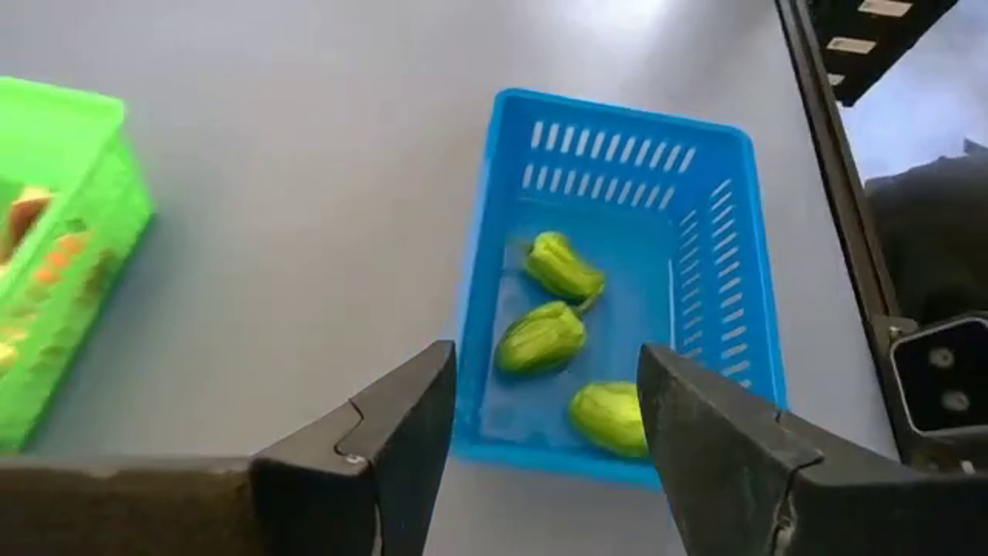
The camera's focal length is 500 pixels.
To center the blue basket @ (x=629, y=178) on the tool axis, the gripper moves 5cm to the right and 2cm up.
Relative to the jaws, the side-to-side position of the green basket @ (x=84, y=118) is 17cm to the left.
The forward offset of the blue basket @ (x=629, y=178) from the gripper's fingertips along the approach axis is 15cm.
